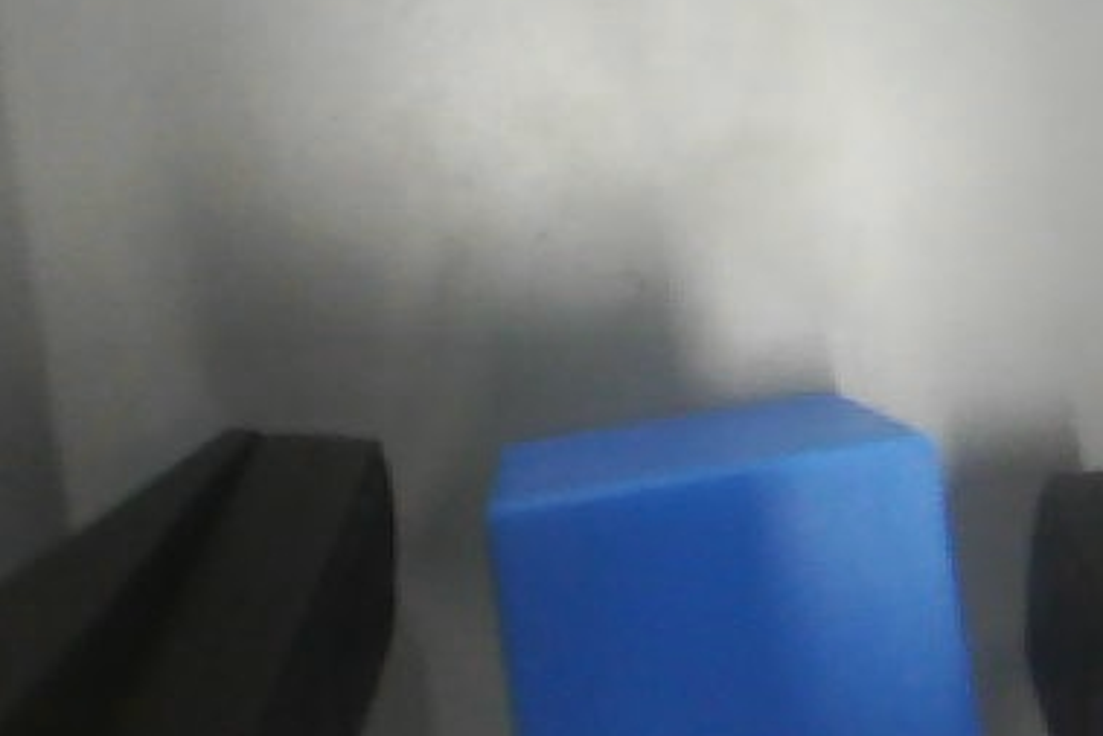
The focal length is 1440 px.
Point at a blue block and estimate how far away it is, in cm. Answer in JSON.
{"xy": [749, 722], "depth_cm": 10.9}
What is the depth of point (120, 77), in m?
0.137
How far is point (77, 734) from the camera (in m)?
0.078
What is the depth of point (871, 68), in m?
0.139
